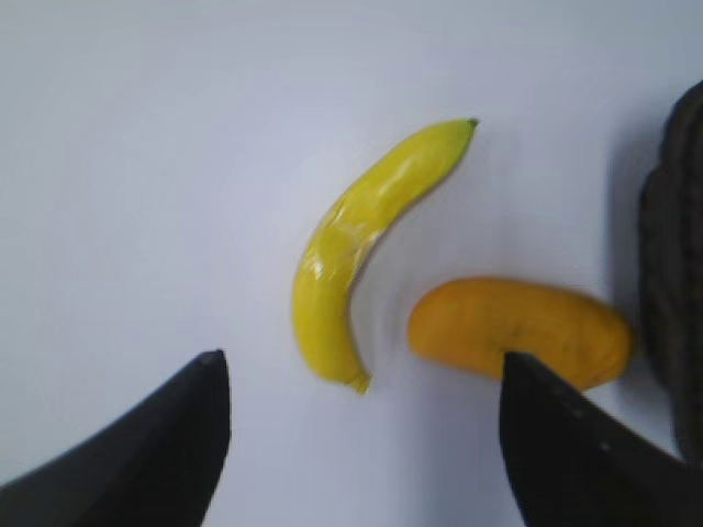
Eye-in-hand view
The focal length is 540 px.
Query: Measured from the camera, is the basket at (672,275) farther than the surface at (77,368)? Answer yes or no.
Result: no
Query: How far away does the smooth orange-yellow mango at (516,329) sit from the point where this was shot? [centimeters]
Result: Depth: 30 centimeters.
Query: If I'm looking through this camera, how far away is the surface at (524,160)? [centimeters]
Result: Maybe 33 centimeters.
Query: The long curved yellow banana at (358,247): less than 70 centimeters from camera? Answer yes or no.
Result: yes
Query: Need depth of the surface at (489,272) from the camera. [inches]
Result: I'd estimate 13 inches.
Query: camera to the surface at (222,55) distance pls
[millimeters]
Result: Somewhere near 328 millimeters.
